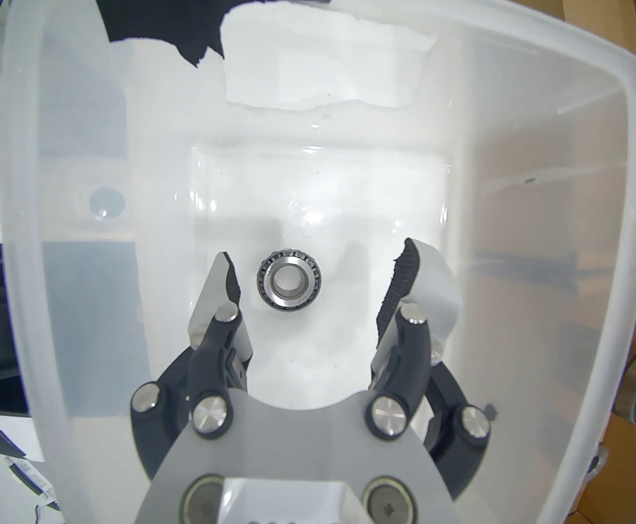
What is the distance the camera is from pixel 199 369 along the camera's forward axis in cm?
6.9

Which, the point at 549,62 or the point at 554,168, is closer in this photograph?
the point at 554,168

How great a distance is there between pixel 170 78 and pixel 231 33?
4.7cm

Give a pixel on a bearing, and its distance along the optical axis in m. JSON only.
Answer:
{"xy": [290, 280], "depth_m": 0.143}

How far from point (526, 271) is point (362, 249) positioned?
9.2 cm

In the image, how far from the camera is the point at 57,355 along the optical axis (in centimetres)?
14.9

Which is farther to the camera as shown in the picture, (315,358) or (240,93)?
(315,358)

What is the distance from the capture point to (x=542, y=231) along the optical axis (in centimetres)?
11.2

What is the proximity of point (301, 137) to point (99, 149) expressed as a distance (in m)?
0.12

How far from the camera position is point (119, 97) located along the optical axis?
0.14m

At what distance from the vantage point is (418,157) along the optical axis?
15.5 centimetres

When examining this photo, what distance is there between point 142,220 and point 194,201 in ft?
0.11

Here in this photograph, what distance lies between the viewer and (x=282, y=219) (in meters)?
0.15

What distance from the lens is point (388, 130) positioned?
15.1cm

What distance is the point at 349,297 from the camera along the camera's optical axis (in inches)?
6.41

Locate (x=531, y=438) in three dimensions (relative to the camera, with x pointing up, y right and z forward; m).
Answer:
(-0.102, 0.121, 0.116)

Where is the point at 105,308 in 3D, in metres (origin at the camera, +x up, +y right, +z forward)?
(-0.036, -0.132, 0.149)
